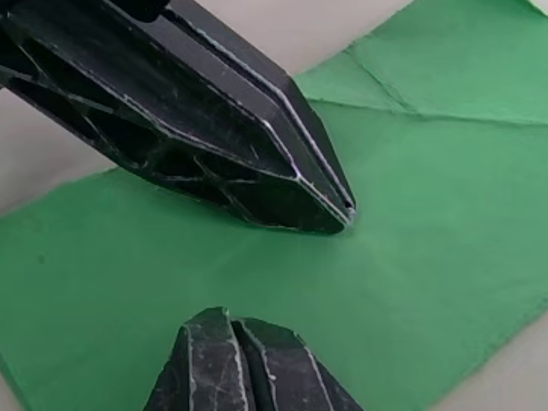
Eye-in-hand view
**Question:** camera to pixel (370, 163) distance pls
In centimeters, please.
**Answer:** Approximately 13.2 cm.

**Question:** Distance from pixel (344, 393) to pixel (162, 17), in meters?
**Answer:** 0.072 m or so.

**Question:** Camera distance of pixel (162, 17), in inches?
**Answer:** About 4.2 in.

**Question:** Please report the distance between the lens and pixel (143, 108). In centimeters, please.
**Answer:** Maybe 10.1 cm.

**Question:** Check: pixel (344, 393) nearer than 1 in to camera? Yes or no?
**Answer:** No

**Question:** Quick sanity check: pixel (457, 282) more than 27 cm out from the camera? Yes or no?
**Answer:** No

